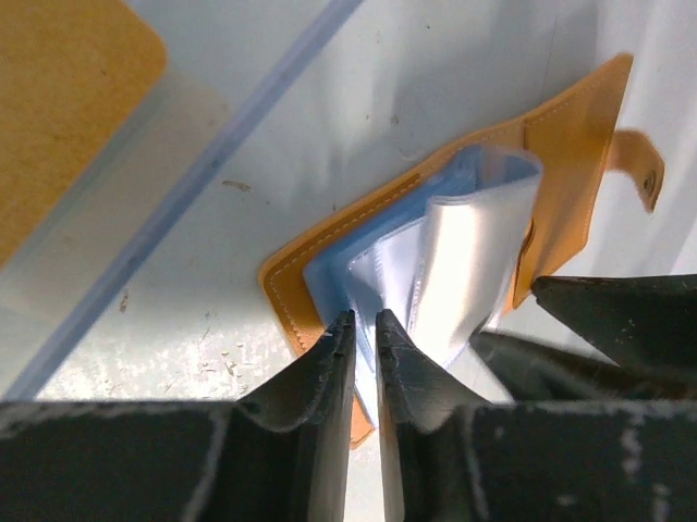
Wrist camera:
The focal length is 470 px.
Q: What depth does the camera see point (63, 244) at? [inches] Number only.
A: 3.8
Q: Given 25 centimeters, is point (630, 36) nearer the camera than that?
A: Yes
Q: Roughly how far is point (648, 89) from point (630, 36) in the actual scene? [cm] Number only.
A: 4.1
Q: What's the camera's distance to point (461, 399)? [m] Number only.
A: 0.079
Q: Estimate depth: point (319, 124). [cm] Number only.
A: 12.0
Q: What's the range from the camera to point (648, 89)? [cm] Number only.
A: 21.5
